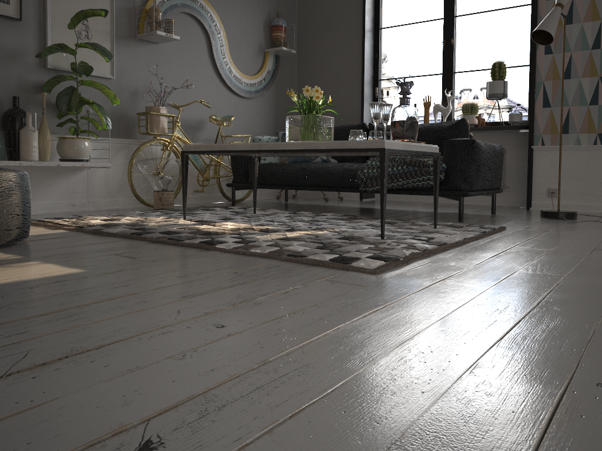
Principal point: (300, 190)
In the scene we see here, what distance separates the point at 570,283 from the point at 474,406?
109 centimetres

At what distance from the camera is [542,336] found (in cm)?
115

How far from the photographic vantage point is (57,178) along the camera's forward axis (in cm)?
400

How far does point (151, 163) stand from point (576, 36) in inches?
152

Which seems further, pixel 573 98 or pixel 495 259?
pixel 573 98

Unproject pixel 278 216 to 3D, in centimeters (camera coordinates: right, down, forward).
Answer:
(-16, 19, 368)

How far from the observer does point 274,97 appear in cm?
612

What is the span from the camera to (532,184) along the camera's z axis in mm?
4875

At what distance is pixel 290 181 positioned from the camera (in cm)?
440

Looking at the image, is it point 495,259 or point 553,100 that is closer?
point 495,259

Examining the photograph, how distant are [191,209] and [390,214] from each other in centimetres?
159

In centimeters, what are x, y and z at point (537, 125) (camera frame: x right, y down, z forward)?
(221, -60, 485)

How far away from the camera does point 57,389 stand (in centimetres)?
84

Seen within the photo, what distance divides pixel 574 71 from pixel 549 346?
4.28m

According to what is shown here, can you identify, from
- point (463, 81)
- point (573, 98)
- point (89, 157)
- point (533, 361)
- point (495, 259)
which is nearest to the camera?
point (533, 361)

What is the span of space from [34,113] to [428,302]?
3120mm

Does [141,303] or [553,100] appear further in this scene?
[553,100]

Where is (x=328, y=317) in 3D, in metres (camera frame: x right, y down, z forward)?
(0.07, 0.31, 1.26)

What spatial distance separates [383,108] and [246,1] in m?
3.33

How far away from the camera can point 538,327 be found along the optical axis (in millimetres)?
1219

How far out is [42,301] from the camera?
139cm

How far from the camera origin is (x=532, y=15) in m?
4.81

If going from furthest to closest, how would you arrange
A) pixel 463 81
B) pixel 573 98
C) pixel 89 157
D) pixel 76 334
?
1. pixel 463 81
2. pixel 573 98
3. pixel 89 157
4. pixel 76 334
